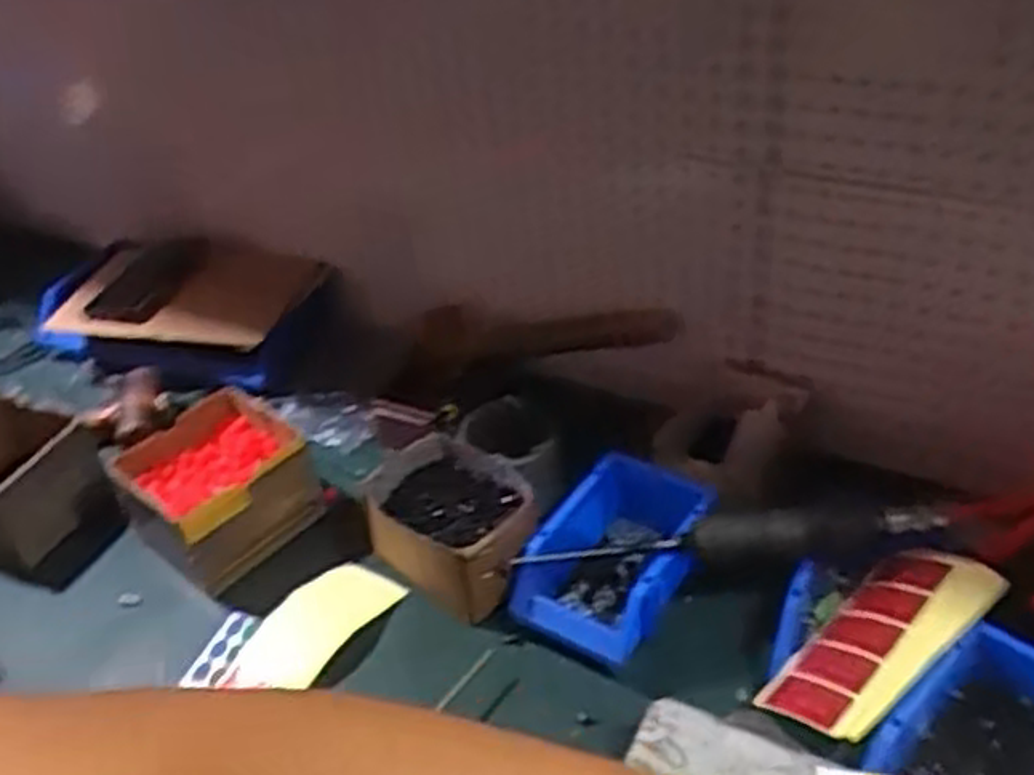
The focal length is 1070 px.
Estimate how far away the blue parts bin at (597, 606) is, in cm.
94.5
